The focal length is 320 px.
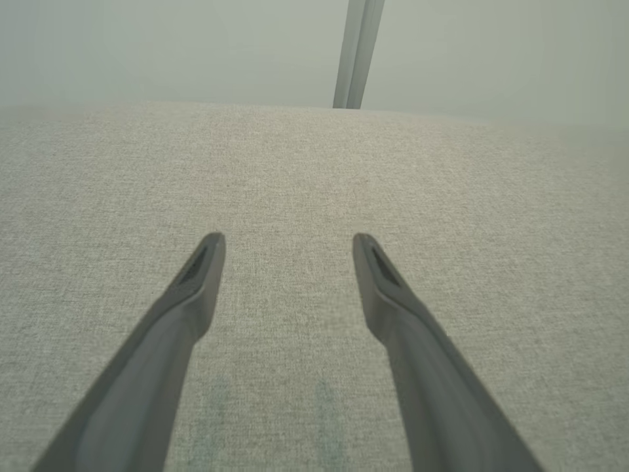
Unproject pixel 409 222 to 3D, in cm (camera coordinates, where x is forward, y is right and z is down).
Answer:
(23.6, 6.7, -1.0)

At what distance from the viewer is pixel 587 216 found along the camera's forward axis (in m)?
0.28

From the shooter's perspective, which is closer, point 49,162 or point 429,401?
point 429,401

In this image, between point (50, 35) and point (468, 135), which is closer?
point (468, 135)

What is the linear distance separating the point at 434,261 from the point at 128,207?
0.675 ft

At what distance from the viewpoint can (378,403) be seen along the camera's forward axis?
14.8cm

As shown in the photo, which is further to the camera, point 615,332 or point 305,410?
point 615,332

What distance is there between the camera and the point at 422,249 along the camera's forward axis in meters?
0.22

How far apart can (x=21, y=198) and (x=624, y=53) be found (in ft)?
3.33

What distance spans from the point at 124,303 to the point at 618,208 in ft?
1.28

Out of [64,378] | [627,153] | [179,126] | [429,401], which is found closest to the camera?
[429,401]

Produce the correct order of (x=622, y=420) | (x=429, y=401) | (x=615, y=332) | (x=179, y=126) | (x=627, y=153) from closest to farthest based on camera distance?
(x=429, y=401), (x=622, y=420), (x=615, y=332), (x=179, y=126), (x=627, y=153)

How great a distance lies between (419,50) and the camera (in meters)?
0.61

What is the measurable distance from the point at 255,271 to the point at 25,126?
11.38 inches

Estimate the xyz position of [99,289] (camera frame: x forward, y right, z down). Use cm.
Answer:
(16.1, -11.5, 2.9)

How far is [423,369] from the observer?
0.07m

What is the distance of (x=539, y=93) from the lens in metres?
0.70

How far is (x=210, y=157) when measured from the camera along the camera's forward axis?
266 mm

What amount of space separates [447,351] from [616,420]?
15.7 cm

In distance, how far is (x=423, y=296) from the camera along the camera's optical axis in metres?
0.19

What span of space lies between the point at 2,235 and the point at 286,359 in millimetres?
191

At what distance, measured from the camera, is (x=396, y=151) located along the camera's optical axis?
313 mm

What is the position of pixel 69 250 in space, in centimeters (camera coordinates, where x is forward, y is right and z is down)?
(17.5, -14.5, 0.9)
